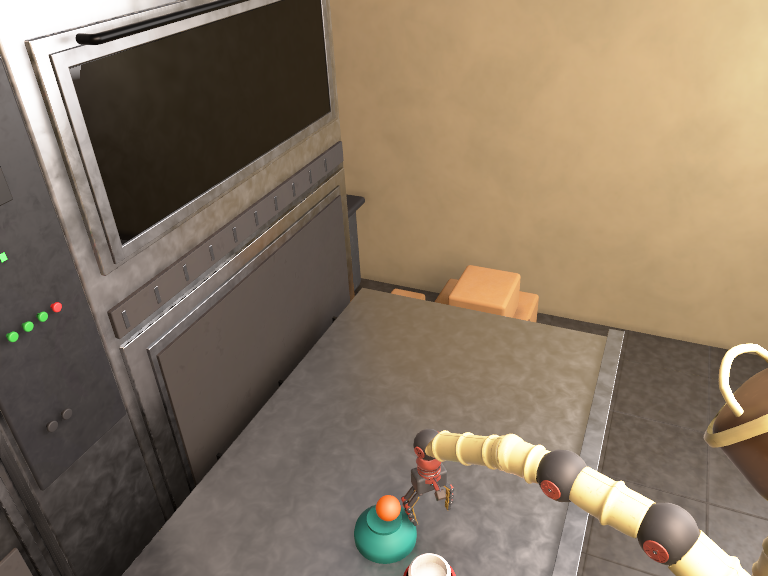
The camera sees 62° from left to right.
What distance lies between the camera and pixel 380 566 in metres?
1.762

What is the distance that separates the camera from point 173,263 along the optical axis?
6.838 ft

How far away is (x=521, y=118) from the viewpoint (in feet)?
11.446

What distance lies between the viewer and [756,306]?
3.500 m

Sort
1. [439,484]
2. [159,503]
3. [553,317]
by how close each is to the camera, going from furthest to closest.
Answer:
[553,317] → [159,503] → [439,484]

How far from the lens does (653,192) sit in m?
3.408

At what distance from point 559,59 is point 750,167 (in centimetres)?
108.4

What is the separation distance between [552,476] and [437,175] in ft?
9.030

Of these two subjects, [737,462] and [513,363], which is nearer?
[737,462]

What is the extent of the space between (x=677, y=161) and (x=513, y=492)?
2149 millimetres

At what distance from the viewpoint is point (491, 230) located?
12.856 ft

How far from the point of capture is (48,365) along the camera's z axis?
5.536ft

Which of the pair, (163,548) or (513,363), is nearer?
(163,548)

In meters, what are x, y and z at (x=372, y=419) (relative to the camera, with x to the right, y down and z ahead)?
(-0.040, 0.462, 2.244)

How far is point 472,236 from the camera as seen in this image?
157.26 inches

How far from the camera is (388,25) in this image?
3521 mm

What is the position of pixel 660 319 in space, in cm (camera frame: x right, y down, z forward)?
(163.3, 18.6, 377.0)

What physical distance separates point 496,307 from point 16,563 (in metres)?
2.204

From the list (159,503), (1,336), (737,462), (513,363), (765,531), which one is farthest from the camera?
(765,531)

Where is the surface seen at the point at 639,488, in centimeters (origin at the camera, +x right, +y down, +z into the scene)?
(115.9, 91.0, 289.7)

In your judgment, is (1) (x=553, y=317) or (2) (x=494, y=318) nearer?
(2) (x=494, y=318)

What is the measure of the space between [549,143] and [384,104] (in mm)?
990

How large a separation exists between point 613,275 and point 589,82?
113.2cm
